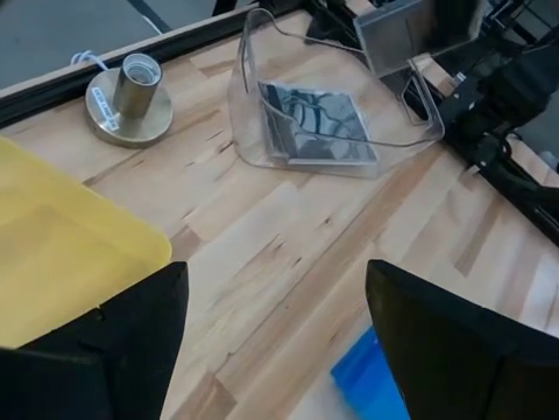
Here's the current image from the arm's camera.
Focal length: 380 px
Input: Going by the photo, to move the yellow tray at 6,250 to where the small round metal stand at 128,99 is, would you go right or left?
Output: Right
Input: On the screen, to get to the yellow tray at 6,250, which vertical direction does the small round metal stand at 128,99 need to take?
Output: Down
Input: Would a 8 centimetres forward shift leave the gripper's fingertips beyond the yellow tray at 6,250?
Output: No
